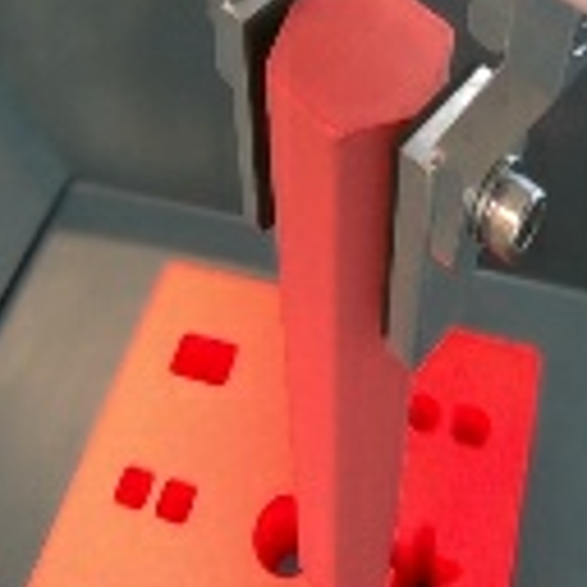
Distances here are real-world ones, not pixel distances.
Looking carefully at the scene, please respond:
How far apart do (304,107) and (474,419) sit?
28.8 cm

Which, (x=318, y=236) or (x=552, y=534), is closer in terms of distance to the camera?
(x=318, y=236)

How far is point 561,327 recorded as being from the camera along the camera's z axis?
455 millimetres

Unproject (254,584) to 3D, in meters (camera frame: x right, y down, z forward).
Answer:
(-0.019, 0.106, 0.339)

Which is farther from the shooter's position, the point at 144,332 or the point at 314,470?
the point at 144,332

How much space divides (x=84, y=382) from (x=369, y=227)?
1.255 ft

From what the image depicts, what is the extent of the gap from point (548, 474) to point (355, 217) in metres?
0.322

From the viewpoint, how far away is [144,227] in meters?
0.543

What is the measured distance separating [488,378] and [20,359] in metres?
0.310

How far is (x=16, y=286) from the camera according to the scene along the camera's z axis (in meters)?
0.527

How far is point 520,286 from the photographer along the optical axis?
0.476m

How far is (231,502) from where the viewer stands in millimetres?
363

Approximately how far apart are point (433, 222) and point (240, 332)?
30.7 cm

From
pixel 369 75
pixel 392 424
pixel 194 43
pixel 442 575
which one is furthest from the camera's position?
pixel 194 43

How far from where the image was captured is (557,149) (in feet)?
1.394

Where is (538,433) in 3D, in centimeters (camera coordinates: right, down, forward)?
(14.6, 6.3, 41.8)

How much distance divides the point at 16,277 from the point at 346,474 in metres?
0.420

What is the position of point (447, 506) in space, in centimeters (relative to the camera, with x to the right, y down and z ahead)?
(7.7, 8.0, 34.8)

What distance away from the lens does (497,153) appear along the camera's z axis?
11.0 cm

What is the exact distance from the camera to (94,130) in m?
0.549

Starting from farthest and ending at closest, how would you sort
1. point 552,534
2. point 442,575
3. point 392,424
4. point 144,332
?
point 144,332, point 552,534, point 442,575, point 392,424

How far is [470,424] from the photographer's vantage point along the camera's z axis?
0.381 meters

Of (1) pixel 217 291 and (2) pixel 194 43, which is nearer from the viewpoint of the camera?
(1) pixel 217 291
